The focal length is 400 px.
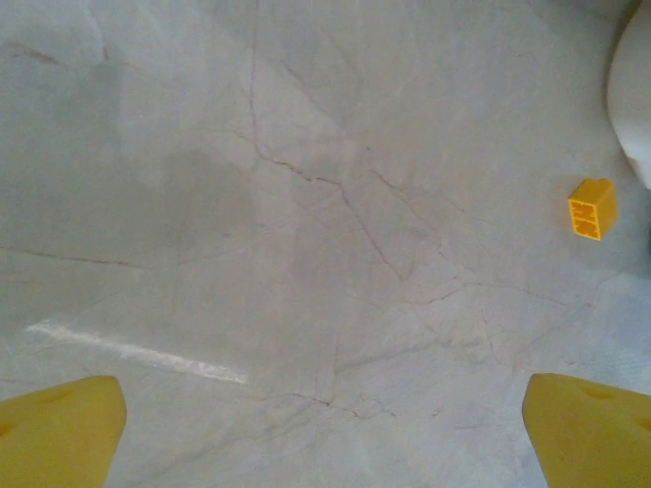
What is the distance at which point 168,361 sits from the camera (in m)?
0.14

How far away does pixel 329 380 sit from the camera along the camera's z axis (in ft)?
0.59

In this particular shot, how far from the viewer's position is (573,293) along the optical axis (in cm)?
28.2

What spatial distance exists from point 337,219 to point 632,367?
0.43 m

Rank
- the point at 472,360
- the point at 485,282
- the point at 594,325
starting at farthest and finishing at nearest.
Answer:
1. the point at 594,325
2. the point at 472,360
3. the point at 485,282

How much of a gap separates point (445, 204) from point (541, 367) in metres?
0.19

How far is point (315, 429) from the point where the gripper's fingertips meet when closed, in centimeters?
10.7

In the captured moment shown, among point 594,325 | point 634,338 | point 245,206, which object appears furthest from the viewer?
point 634,338

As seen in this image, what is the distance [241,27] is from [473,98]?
0.10m

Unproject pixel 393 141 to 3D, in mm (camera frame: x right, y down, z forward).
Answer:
(29, -40, 155)

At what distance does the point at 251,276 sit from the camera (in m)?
0.14

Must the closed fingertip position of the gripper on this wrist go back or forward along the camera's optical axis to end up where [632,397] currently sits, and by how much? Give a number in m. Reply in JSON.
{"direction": "back", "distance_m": 0.018}

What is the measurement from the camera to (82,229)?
110 millimetres

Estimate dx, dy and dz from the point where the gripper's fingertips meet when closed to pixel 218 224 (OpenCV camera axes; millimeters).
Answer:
(-34, -42, 37)

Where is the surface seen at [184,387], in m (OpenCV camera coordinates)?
(-0.048, 0.051, 0.143)

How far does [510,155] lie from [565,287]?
131 mm

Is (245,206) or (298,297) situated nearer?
(245,206)

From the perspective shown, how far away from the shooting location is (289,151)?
0.440 ft

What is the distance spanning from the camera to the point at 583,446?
0.07m

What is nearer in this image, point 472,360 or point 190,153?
point 190,153

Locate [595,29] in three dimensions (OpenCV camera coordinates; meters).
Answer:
(0.137, -0.107, 0.197)

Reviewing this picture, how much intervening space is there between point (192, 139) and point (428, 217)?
0.11 m

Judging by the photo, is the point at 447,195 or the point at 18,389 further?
the point at 447,195

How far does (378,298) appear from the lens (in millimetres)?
180

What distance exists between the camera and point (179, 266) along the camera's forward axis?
127mm

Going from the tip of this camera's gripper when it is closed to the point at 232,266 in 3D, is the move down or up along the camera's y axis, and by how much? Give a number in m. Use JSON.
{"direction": "up", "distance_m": 0.028}

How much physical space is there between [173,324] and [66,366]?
0.03 m
